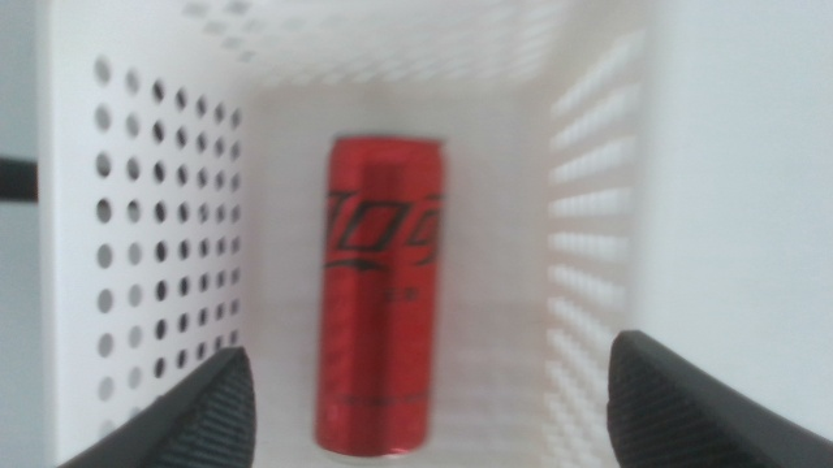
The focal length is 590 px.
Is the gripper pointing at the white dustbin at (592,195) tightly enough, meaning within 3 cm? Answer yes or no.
no
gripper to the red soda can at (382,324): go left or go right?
left
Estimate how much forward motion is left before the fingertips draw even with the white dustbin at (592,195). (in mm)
116 mm
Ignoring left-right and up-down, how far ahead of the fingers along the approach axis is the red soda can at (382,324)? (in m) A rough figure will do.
0.10 m
